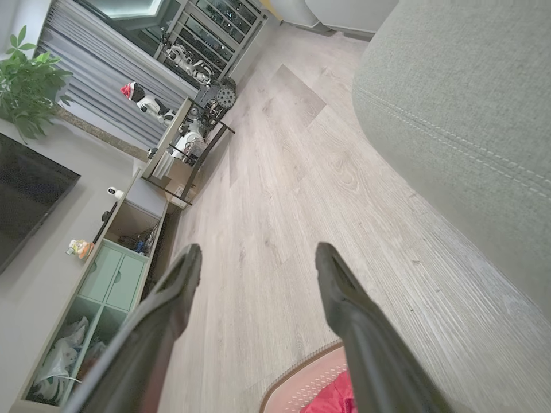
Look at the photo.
Please determine how far apart the spot at pixel (282, 265) and the spot at pixel (130, 80) are.
1: 1.95 m
2: 0.65 m
3: 1.13 m
4: 3.37 m
4
Tell me the distance between the camera and the spot at pixel (58, 147).
1: 2.63 m
2: 1.48 m
1
distance from camera to the spot at pixel (90, 299)?
1: 1.49 m
2: 2.29 m
1
Depth ordering question: the spot at pixel (193, 340) in front of the spot at pixel (128, 79) relative to the camera?
1: No
2: Yes
2
